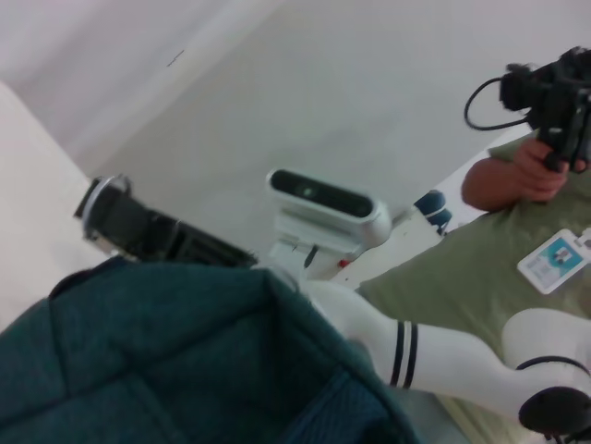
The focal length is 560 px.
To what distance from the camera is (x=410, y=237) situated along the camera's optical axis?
1573 mm

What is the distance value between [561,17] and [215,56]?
89.8cm

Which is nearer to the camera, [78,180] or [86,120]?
[78,180]

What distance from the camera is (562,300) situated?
2.818ft

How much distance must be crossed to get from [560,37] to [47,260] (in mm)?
1422

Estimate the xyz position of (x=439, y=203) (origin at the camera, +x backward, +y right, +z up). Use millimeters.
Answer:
(-1772, 470, 68)

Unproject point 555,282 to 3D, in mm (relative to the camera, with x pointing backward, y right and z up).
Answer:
(-869, 407, -89)

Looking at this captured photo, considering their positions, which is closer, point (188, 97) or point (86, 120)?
point (86, 120)

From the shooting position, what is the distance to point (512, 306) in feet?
2.884

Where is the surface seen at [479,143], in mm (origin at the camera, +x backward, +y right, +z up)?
(-1563, 525, 223)

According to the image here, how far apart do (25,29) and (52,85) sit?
0.199 metres

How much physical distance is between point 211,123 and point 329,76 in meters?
0.331

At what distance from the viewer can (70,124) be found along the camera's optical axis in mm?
1054

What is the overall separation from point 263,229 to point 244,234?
56 mm

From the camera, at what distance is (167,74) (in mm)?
1213

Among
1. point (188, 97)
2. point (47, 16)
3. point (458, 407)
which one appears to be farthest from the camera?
point (188, 97)

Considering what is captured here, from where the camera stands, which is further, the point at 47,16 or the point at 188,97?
the point at 188,97

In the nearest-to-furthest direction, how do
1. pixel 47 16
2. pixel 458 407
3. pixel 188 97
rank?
1. pixel 47 16
2. pixel 458 407
3. pixel 188 97

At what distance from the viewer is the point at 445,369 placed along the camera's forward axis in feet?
1.714

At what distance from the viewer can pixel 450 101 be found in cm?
151.9

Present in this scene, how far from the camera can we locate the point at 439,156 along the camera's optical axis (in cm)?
156.8

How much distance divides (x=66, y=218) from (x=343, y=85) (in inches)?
39.20

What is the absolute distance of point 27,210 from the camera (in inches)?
23.30
